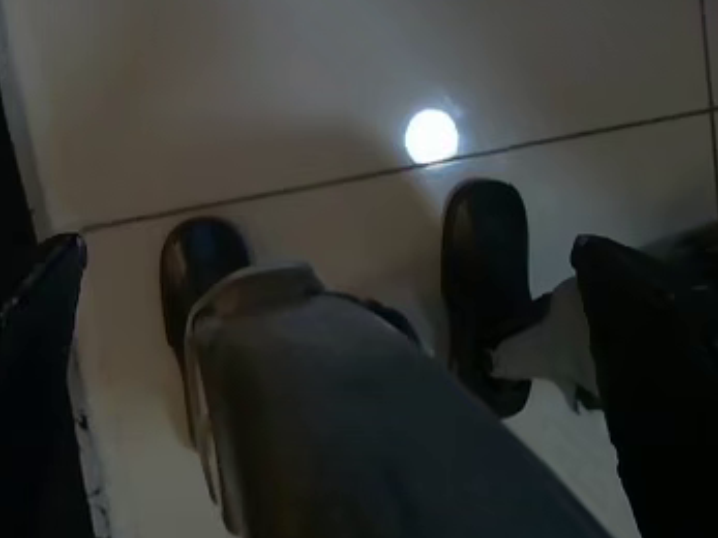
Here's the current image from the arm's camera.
**How far back from the lens is pixel column 404, row 276?**
65.2 cm

**How far from the camera would you say pixel column 659, row 369 is?**
9.3 cm

**distance pixel column 218, row 307 and pixel column 617, row 131**
44.8 cm

**Find which of pixel column 218, row 307 and pixel column 410, row 27 lies farther from the camera.**
pixel column 410, row 27

**Does pixel column 617, row 131 appear closer to the camera than pixel column 65, row 301 in this picture? True or false?**
false

**Tell me the distance from the viewpoint to pixel column 402, row 164.**
63.2 cm

